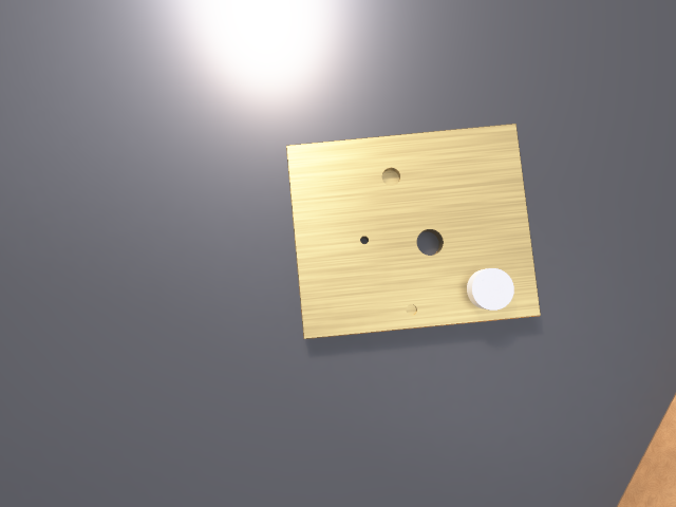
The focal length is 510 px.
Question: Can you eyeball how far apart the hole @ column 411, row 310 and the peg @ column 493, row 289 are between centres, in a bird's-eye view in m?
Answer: 0.044

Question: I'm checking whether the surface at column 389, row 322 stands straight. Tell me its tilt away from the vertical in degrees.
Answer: 90

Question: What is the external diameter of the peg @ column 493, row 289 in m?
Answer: 0.023

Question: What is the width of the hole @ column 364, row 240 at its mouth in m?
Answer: 0.005

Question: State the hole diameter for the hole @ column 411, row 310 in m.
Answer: 0.006

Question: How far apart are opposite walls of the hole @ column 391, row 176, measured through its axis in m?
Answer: 0.011

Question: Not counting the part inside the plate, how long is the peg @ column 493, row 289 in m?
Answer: 0.012

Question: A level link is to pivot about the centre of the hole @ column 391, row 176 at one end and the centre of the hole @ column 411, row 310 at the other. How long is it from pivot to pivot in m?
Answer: 0.077

